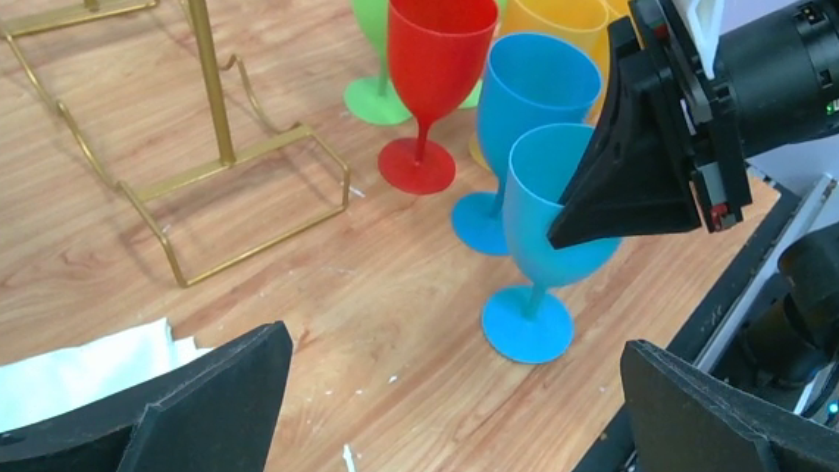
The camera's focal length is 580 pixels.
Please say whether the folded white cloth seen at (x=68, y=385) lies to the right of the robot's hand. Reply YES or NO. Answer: NO
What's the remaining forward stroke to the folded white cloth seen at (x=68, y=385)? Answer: approx. 3.4 inches
